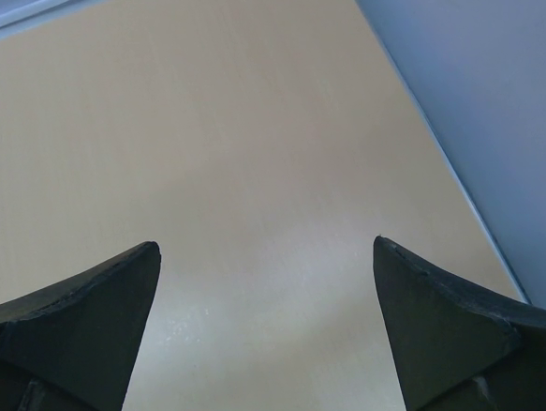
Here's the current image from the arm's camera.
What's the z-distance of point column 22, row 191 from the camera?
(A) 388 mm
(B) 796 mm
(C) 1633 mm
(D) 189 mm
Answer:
A
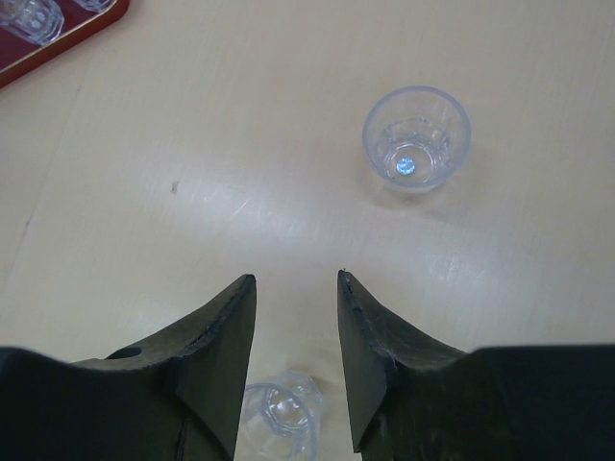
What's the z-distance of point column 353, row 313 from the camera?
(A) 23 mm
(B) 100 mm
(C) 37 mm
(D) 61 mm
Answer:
B
